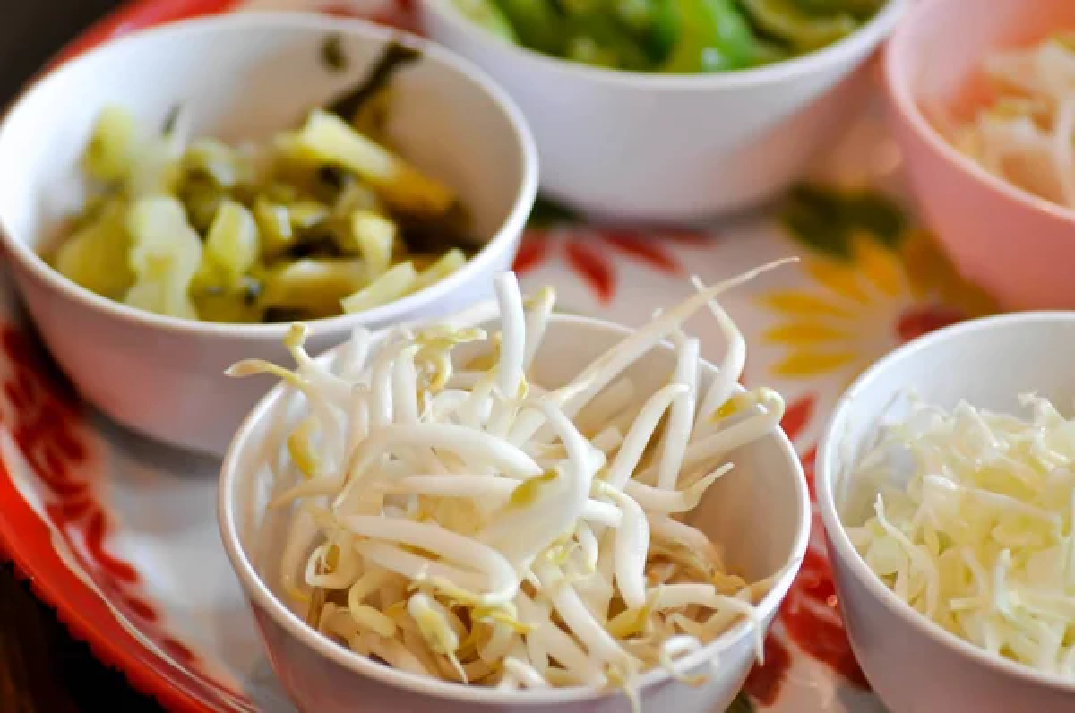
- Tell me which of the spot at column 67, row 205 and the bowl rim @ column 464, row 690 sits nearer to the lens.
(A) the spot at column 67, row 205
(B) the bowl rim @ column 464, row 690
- B
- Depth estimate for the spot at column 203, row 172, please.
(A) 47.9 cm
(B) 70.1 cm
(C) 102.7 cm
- A
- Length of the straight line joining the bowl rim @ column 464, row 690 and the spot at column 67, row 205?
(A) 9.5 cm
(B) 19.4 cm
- B
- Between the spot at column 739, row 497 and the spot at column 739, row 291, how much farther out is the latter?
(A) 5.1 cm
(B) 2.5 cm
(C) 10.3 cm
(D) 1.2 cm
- C
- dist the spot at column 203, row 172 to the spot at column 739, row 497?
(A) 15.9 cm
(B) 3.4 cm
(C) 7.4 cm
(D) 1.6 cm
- A
